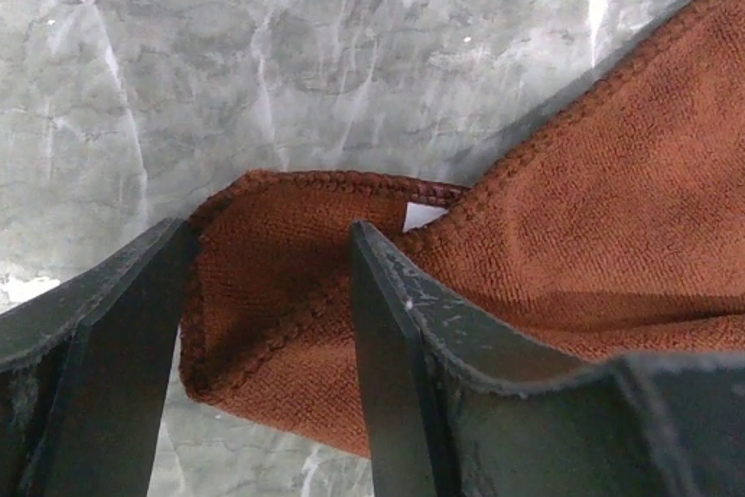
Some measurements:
Query: Estimate depth: the brown towel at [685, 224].
A: 17.7 cm
B: 4.1 cm
C: 6.7 cm
D: 10.9 cm
Result: A
Query: Estimate how far the brown towel sits to the left or right of the gripper tips.
A: right by 11.9 cm
B: left by 11.9 cm
Result: A
